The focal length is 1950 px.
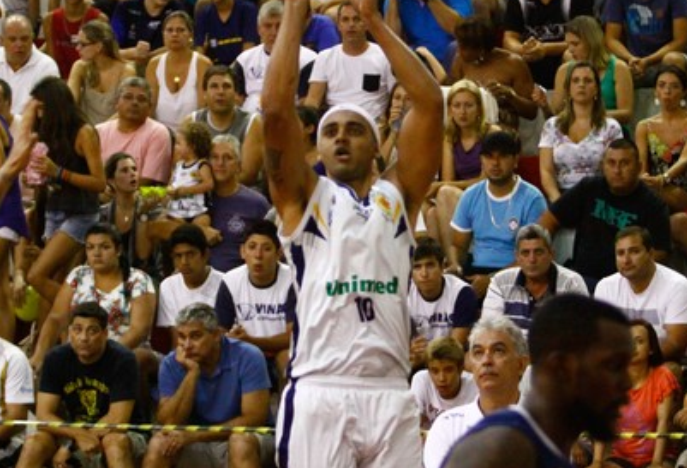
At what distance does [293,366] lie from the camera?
7329 millimetres

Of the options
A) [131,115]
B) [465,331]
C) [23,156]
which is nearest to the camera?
[23,156]

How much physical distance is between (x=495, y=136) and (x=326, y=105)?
1.96 metres

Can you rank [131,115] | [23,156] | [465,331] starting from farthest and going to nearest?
[131,115] → [465,331] → [23,156]

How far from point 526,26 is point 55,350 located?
511 centimetres

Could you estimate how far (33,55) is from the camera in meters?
15.2

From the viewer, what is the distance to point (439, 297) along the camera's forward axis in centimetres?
1187

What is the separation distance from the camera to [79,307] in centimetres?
1165

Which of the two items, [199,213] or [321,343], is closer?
[321,343]

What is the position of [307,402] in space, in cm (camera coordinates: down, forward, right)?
(62, 718, -13)

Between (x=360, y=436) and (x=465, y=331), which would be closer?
(x=360, y=436)

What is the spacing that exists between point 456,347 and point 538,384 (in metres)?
6.20

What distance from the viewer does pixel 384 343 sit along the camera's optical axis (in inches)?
285

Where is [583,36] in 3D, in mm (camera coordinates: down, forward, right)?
(-1411, 13961, 1718)

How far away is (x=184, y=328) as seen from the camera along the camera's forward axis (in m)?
11.5

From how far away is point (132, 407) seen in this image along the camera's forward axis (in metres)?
11.6

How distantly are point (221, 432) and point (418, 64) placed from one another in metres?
4.33

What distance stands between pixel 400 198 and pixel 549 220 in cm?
547

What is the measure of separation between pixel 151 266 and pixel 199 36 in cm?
307

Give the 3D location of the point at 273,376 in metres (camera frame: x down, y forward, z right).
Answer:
(0.87, 11.97, -0.43)

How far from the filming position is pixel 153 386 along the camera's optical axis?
476 inches

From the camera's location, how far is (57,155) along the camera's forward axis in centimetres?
1326

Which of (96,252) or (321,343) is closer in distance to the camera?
(321,343)
